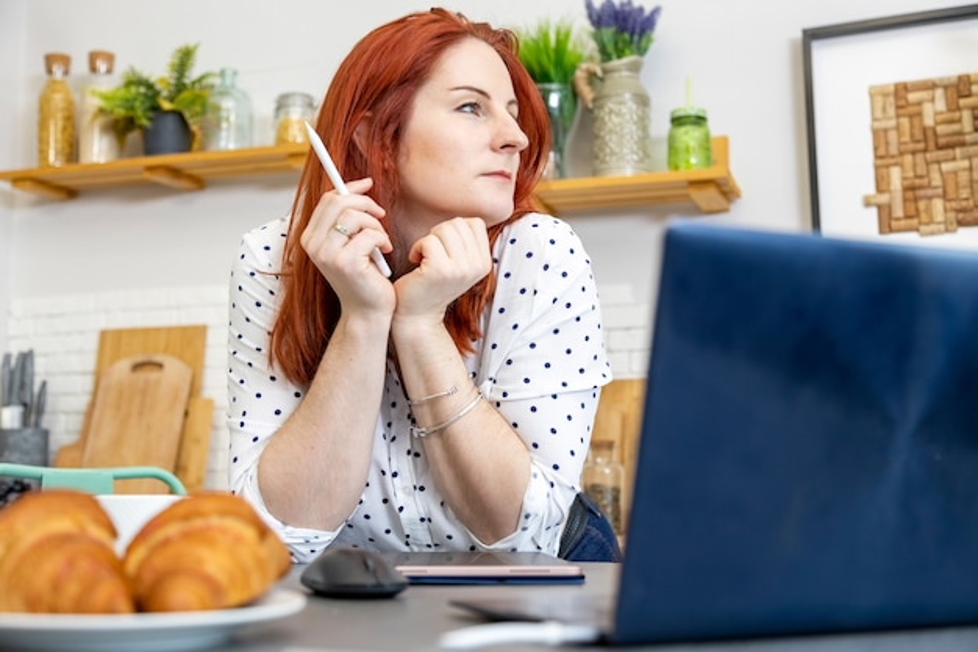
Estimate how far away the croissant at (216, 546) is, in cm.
53.2
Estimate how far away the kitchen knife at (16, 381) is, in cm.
338.8
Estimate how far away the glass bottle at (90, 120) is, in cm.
340.8
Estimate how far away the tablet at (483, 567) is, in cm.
84.2
